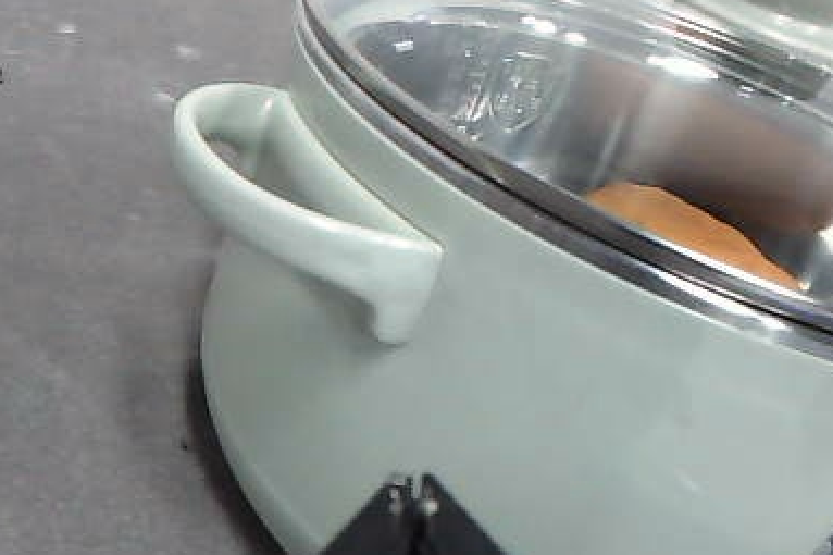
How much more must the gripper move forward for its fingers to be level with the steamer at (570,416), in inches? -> 2.6 in from the fingertips.
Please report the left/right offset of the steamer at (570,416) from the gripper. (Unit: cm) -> About 3.2 cm to the right.
